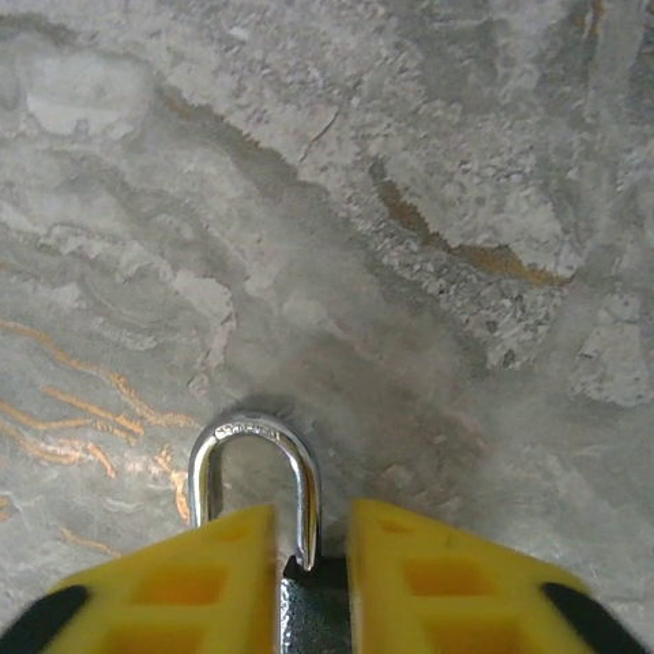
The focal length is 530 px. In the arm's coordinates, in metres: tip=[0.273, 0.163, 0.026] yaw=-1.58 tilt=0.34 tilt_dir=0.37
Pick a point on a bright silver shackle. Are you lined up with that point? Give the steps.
Bright silver shackle: pixel (255, 431)
Spot straight below the gripper: (322, 502)
Offset right in the picture ≈ -0.012 m
Offset up in the picture ≈ 0.015 m
Picture right, in the arm's axes = (cos(yaw), sin(yaw)) = (cos(-1.58), sin(-1.58)) = (-0.009, -1.000)
Picture up, in the arm's axes = (-sin(yaw), cos(yaw)) = (1.000, -0.009)
Move = offset right × picture right + offset up × picture up = -0.012 × (-0.009, -1.000) + 0.015 × (1.000, -0.009) = (0.015, 0.012) m
Goal = tip + move = (0.273, 0.163) + (0.015, 0.012) = (0.288, 0.175) m
Length of the move = √(0.015² + 0.012²) = 0.019 m
Lined up (within 0.02 m)? 0.019 < 0.02, so yes
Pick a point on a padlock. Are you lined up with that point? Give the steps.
Padlock: pixel (315, 613)
Spot straight below the gripper: (322, 502)
Offset right in the picture ≈ -0.002 m
Offset up in the picture ≈ -0.022 m
Picture right, in the arm's axes = (cos(yaw), sin(yaw)) = (cos(-1.58), sin(-1.58)) = (-0.009, -1.000)
Picture up, in the arm's axes = (-sin(yaw), cos(yaw)) = (1.000, -0.009)
Move = offset right × picture right + offset up × picture up = -0.002 × (-0.009, -1.000) + (-0.022) × (1.000, -0.009) = (-0.022, 0.002) m
Goal = tip + move = (0.273, 0.163) + (-0.022, 0.002) = (0.251, 0.165) m
Length of the move = √((-0.022)² + 0.002²) = 0.022 m
Lined up (within 0.02 m)? 0.022 ≥ 0.02, so no
